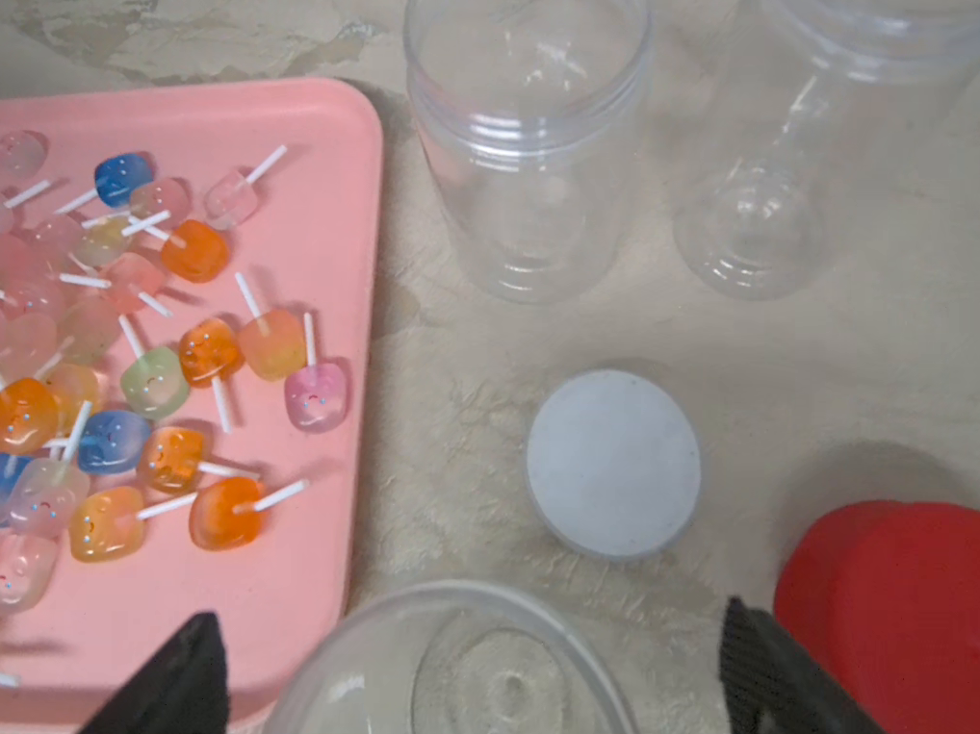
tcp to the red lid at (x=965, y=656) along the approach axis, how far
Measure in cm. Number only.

4.1

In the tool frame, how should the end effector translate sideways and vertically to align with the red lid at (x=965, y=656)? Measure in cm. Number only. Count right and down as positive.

11.7, 5.6

